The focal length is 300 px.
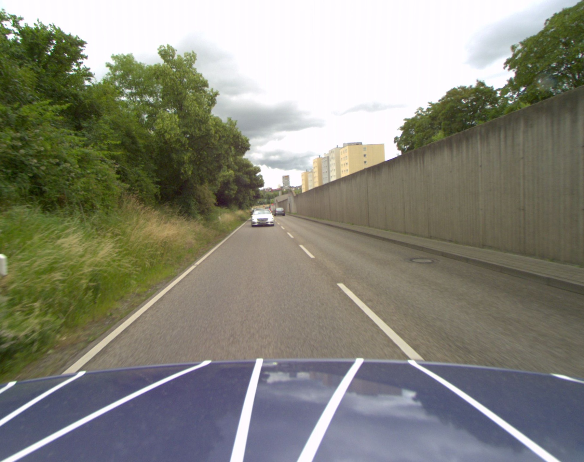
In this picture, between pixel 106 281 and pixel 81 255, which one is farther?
pixel 106 281

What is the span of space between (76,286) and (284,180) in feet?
190

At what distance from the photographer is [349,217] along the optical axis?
67.7 feet

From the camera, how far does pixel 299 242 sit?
13.7 metres

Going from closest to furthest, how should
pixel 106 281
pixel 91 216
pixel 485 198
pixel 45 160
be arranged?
1. pixel 106 281
2. pixel 45 160
3. pixel 91 216
4. pixel 485 198

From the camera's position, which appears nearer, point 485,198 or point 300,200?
point 485,198

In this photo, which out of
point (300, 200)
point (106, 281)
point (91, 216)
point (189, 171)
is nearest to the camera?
point (106, 281)

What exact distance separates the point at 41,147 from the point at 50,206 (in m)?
1.47

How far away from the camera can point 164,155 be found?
15.5 m

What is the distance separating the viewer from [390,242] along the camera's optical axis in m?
12.0

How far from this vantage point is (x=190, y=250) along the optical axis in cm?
1129

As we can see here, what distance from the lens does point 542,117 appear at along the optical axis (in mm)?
6549

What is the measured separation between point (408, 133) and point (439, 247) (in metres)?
58.3

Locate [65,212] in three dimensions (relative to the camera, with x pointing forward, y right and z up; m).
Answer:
(6.88, -5.77, 0.45)

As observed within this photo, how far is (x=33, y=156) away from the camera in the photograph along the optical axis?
6.62 meters

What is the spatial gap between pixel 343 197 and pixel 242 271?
49.4ft

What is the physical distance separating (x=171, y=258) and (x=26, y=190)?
12.4ft

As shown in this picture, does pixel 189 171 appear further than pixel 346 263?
Yes

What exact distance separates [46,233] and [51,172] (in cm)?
255

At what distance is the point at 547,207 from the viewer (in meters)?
6.67

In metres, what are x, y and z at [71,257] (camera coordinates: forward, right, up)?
(4.48, -3.62, -0.44)

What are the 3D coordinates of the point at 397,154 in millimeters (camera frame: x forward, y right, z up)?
(56174, 18938, 14197)

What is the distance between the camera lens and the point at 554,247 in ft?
21.8
